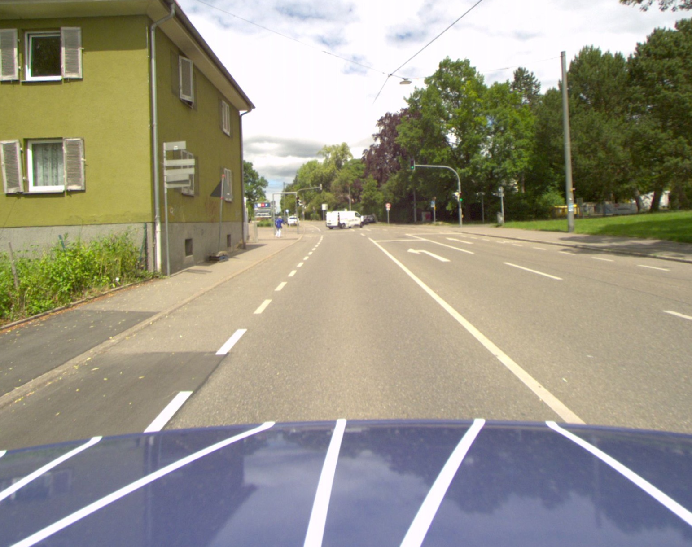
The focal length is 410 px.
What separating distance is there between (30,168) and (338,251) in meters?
11.4

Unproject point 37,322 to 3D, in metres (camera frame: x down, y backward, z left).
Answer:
(0.74, -6.49, 4.80)

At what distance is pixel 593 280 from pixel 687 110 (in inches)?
1616

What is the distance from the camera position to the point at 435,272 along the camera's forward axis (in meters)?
11.0

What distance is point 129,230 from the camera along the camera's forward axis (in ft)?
32.3

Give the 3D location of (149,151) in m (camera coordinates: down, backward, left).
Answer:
(-2.98, -9.62, 4.80)

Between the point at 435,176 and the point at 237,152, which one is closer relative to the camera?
the point at 237,152

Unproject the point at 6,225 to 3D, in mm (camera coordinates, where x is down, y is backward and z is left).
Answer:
(-1201, -9822, 8272)

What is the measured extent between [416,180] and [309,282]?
134ft

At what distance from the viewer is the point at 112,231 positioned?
32.2 feet

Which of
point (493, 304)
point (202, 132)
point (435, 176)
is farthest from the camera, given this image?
point (435, 176)

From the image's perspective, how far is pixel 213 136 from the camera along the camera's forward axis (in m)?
14.4

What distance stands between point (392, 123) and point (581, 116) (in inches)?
1601

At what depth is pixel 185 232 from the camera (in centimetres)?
1200

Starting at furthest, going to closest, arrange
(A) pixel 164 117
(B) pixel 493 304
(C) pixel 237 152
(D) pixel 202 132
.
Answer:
(C) pixel 237 152 > (D) pixel 202 132 > (A) pixel 164 117 > (B) pixel 493 304

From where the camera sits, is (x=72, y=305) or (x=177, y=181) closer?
(x=72, y=305)

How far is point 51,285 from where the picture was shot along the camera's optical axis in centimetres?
726

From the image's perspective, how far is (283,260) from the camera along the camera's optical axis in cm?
1531

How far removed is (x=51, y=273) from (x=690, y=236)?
70.0 ft

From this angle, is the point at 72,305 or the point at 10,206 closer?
the point at 72,305

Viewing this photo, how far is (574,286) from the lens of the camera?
887 centimetres

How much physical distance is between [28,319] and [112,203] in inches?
166

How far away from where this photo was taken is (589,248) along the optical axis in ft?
51.7
